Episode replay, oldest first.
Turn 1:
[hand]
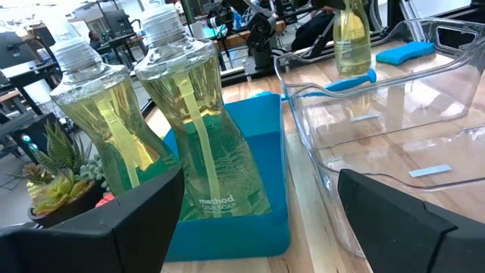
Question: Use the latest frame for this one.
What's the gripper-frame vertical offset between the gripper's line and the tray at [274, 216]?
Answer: Down by 8.1 cm

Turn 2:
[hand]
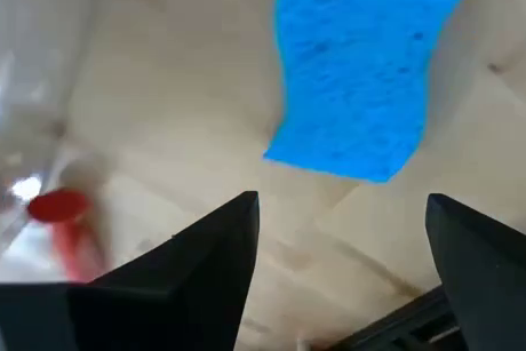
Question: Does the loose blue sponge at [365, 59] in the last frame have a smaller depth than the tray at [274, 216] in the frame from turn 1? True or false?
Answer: True

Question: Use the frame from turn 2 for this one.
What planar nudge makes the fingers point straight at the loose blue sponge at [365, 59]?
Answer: Right by 1.1 cm; up by 3.7 cm

